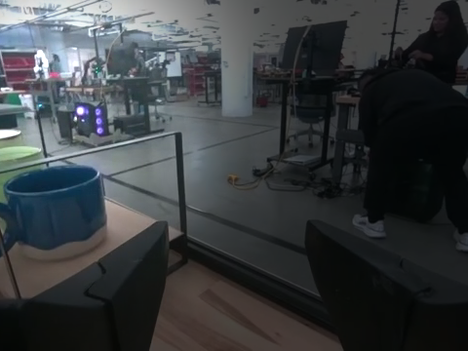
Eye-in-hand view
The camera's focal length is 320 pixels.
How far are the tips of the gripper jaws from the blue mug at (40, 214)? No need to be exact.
30cm

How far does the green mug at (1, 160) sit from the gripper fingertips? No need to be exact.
40cm

